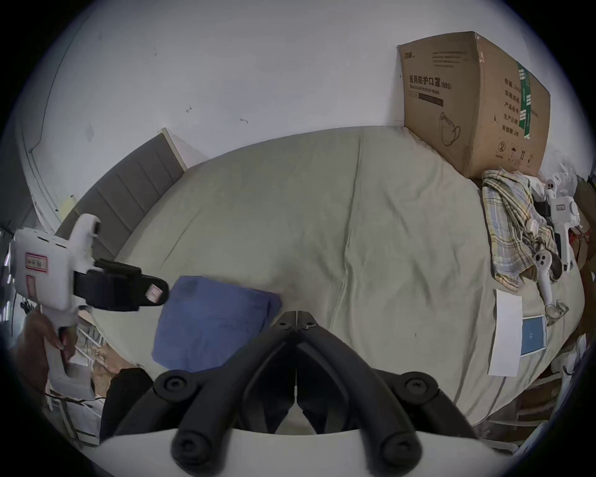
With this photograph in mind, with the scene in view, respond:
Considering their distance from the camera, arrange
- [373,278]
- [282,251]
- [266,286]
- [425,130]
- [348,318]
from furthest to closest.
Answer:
[425,130] > [282,251] > [266,286] > [373,278] > [348,318]

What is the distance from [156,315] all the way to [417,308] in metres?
0.520

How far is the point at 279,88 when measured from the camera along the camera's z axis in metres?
0.711

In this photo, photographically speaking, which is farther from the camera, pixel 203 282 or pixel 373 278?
pixel 203 282

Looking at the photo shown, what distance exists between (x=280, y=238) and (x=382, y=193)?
0.271 m

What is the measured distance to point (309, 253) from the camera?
1.073 feet

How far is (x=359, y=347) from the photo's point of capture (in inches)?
7.92

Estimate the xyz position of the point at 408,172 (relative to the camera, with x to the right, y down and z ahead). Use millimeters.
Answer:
(327, -199, 435)

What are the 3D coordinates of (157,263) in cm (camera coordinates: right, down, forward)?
(-42.9, 7.4, 42.3)

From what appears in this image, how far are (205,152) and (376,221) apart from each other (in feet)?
3.930

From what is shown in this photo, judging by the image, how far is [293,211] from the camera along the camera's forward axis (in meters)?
0.419

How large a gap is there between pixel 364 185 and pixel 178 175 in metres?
1.229

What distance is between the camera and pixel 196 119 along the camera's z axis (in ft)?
2.754

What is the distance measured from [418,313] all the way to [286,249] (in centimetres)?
26.2

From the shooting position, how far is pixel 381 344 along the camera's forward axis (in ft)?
0.643

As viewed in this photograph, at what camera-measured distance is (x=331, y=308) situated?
0.248m

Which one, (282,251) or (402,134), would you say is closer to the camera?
(282,251)

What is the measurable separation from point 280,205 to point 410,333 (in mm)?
394

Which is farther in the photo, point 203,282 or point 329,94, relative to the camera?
point 329,94

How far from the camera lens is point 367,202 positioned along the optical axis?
383 mm

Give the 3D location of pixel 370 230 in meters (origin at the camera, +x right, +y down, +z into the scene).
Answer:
(0.143, -0.016, 0.328)

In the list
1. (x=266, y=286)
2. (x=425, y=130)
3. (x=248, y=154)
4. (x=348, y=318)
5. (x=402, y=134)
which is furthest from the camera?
(x=248, y=154)

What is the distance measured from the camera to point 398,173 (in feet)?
1.442
